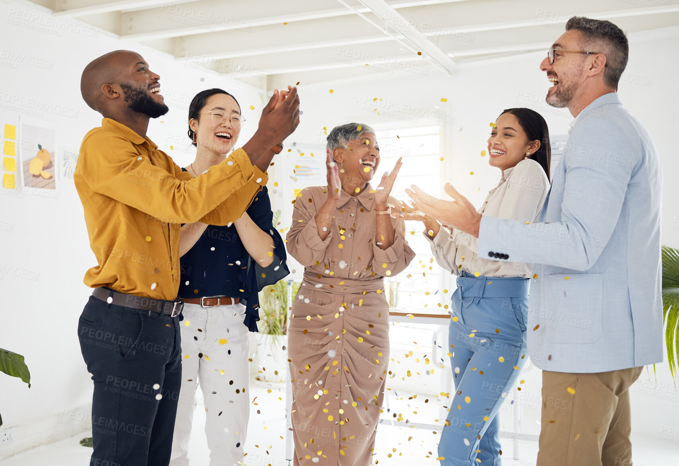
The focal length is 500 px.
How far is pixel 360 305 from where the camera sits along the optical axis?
2.44 meters

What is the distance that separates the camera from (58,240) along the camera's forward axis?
3.78 metres

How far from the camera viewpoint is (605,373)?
1.39 meters

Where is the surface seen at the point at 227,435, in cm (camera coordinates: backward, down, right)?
(-202, 81, -45)

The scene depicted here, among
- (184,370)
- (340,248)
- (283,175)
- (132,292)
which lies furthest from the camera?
(283,175)

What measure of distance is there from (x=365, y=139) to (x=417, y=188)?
904mm

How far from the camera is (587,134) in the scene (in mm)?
1409

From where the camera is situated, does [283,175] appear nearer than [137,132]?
No

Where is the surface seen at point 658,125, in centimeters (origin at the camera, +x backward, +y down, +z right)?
(-420, -90, 266)

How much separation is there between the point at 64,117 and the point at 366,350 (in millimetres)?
2951

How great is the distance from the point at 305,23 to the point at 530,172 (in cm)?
312

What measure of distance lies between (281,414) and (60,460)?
6.05 feet

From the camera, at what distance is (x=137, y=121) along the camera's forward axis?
1.67 meters

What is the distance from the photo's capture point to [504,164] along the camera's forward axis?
7.29 feet

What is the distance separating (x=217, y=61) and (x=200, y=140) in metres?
3.61

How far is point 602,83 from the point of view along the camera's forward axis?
1520mm

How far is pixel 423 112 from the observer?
5.24 metres

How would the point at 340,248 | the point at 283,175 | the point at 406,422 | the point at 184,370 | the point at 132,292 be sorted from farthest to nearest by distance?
the point at 283,175 > the point at 406,422 > the point at 340,248 > the point at 184,370 > the point at 132,292

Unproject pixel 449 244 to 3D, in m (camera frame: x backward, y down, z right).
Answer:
(-2.32, 0.05, 0.51)

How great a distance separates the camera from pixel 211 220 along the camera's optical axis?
182 cm

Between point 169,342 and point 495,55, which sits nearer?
point 169,342

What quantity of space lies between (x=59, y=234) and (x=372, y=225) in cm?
260

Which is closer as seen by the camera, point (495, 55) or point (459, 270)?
point (459, 270)
